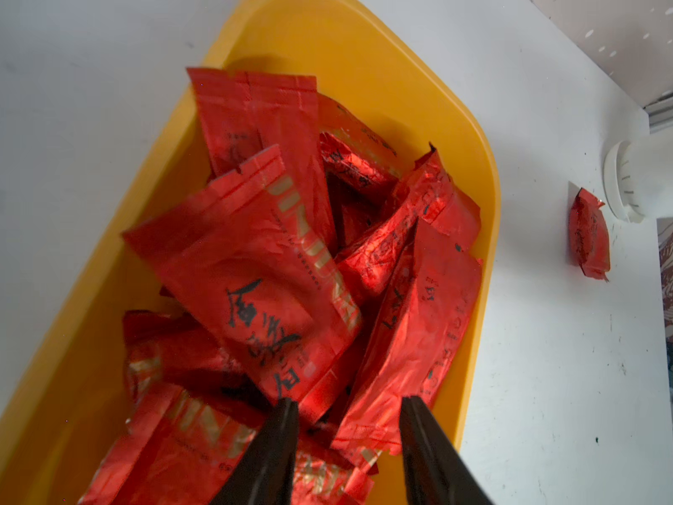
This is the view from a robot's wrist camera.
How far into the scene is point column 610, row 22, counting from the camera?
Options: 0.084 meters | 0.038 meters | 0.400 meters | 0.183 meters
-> 0.400 meters
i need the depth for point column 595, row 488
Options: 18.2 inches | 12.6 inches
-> 12.6 inches
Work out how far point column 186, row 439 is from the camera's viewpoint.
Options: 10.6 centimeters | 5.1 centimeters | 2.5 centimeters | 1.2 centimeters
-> 10.6 centimeters
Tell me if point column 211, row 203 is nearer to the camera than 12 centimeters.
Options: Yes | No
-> Yes
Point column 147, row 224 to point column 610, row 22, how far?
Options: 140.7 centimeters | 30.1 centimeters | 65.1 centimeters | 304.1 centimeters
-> 65.1 centimeters
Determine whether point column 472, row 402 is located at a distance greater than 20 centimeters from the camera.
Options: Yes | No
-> Yes
